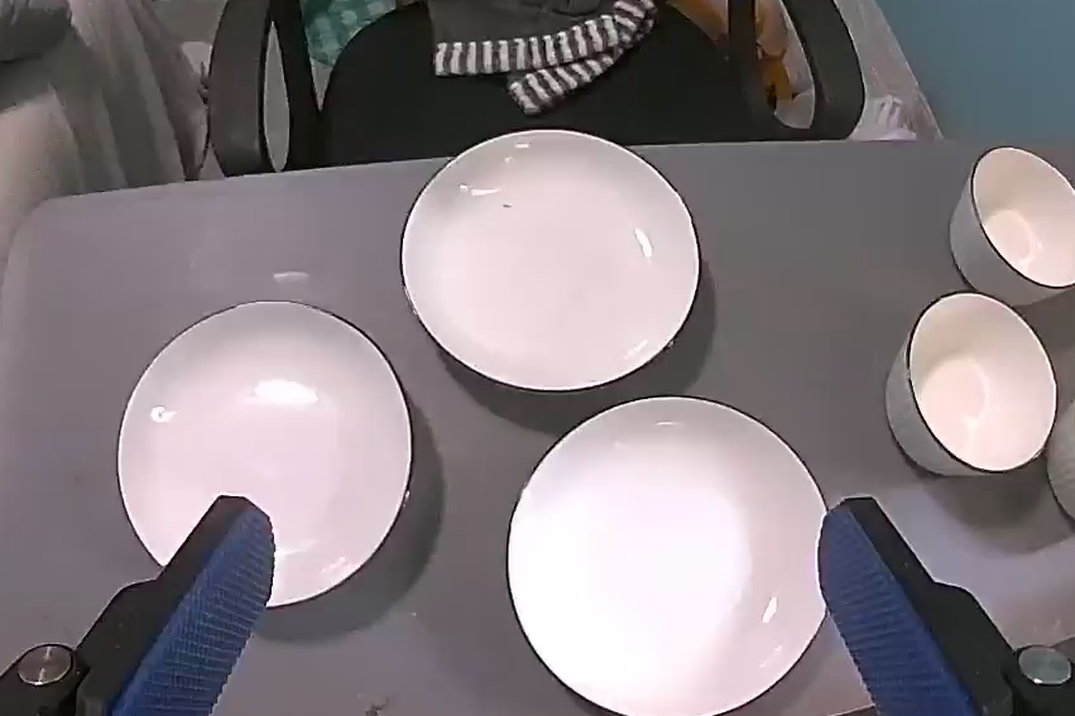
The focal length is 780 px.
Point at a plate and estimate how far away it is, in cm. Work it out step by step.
Position in the image: (550, 258)
Endpoints: (402, 260), (699, 260)
Size in the image = 699 − 402 = 297 px
Actual size ≈ 16.8 cm
Depth = focal length × actual size ÷ size in the image = 780 × 16.8 ÷ 297 = 44.1 cm
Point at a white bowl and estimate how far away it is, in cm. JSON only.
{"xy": [662, 572], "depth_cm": 38.1}
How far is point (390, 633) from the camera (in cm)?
37.4
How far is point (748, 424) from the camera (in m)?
0.388
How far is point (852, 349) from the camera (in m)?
0.451
